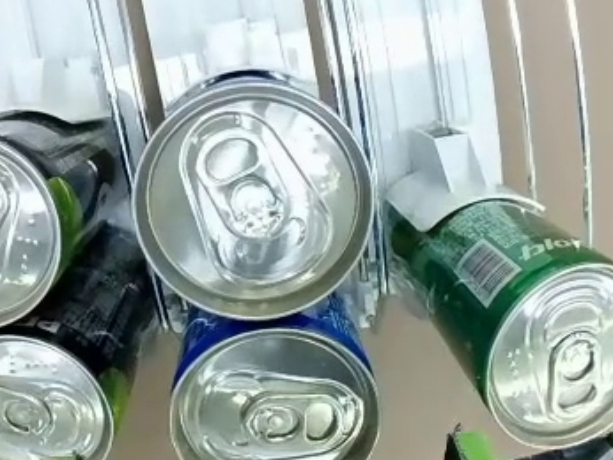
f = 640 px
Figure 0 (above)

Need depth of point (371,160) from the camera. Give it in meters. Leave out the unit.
0.268
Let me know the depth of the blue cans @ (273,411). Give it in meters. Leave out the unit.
0.146
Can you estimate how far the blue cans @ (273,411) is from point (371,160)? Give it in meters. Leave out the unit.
0.145
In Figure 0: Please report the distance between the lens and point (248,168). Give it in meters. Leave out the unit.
0.133
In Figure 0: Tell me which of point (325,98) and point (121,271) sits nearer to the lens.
point (121,271)
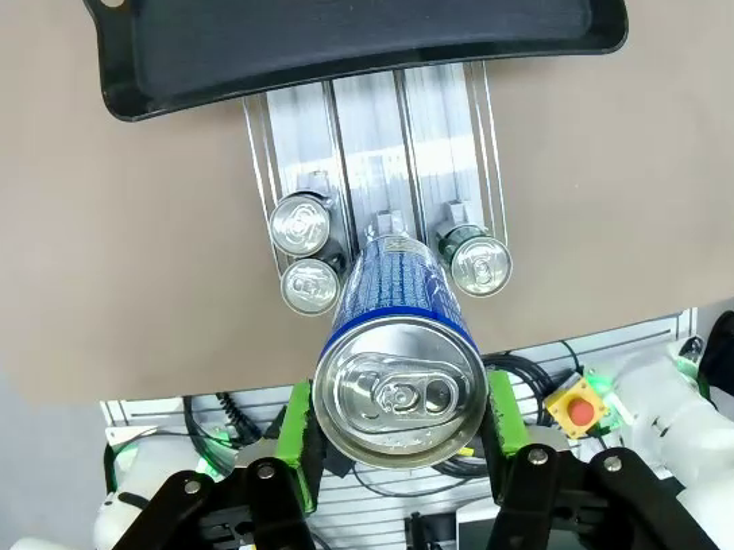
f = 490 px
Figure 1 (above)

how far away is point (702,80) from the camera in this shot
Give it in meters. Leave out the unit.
0.486
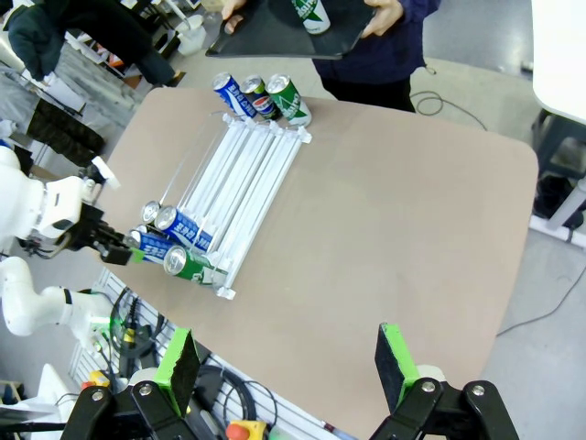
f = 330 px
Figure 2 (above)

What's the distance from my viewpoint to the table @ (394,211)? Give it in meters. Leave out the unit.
0.574
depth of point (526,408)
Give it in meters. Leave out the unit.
0.991
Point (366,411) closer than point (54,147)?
yes
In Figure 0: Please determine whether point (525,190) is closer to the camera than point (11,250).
no
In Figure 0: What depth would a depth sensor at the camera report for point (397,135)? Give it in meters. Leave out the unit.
0.268
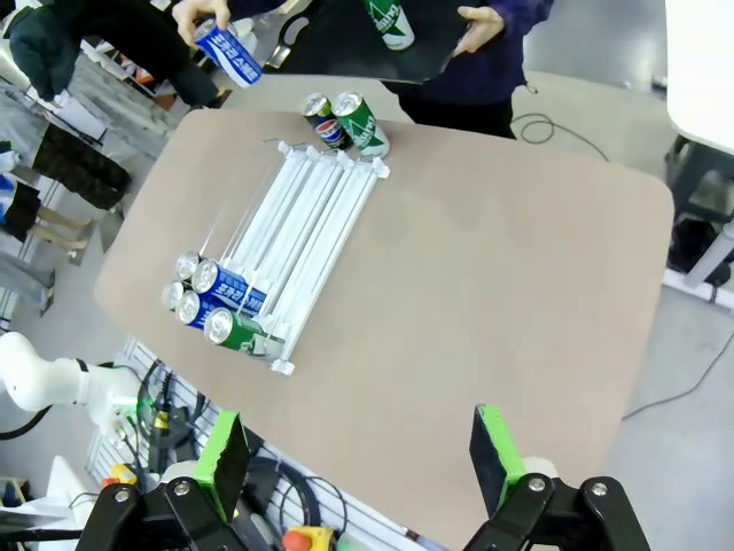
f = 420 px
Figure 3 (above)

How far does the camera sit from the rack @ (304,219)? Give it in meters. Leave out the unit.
0.723
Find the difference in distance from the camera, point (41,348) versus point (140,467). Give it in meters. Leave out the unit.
1.862
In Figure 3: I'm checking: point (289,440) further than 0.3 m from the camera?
yes
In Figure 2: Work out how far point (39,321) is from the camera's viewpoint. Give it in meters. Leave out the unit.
0.721
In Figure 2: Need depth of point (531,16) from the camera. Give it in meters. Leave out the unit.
1.482
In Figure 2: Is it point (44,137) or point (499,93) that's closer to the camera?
point (499,93)
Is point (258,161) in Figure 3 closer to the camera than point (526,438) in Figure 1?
no
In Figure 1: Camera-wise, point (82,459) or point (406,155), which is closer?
point (406,155)
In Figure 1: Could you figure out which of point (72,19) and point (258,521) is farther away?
point (72,19)
